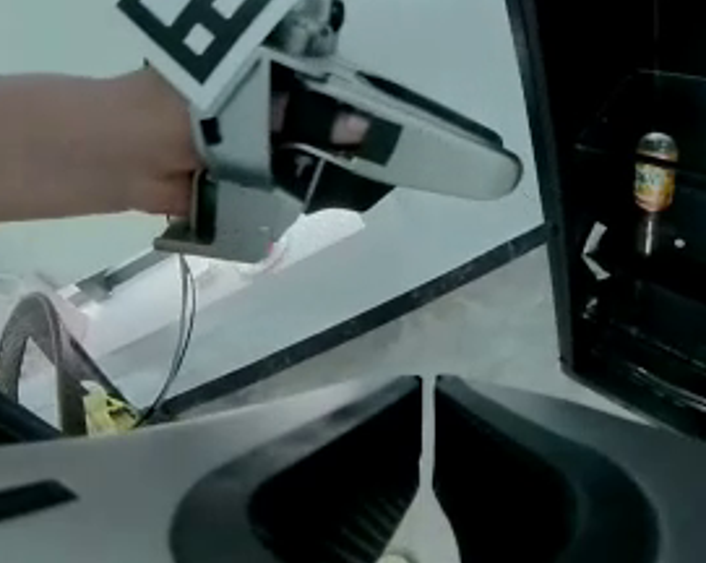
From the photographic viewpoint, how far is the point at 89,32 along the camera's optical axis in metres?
0.681

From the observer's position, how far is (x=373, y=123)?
6.25 inches

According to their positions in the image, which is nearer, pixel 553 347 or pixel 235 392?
pixel 553 347

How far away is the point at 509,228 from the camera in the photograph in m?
1.016

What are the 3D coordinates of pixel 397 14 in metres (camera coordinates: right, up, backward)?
(0.061, 0.463, -0.585)

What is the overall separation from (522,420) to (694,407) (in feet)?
2.753

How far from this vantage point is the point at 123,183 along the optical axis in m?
0.184

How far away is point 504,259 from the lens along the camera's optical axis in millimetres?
1102

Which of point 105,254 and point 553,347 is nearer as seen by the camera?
point 553,347

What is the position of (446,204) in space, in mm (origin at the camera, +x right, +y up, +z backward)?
(223, 182, -916)

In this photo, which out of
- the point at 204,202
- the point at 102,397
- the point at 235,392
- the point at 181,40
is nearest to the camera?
the point at 181,40

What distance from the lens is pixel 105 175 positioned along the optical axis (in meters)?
0.178

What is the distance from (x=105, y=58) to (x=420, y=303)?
1.009 m

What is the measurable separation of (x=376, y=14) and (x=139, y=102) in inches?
23.00

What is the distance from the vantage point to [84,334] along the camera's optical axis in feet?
3.833

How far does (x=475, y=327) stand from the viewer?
41.17 inches

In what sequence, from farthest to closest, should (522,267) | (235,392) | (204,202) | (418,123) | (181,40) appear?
1. (235,392)
2. (522,267)
3. (204,202)
4. (418,123)
5. (181,40)

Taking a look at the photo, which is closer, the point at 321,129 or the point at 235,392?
the point at 321,129

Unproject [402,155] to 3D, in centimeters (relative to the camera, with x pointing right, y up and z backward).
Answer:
(2.1, 5.6, -17.0)

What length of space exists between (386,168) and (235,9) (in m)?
0.091

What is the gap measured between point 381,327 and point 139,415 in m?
0.673

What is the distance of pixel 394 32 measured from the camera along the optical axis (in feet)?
2.000

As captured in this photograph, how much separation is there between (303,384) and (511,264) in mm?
705
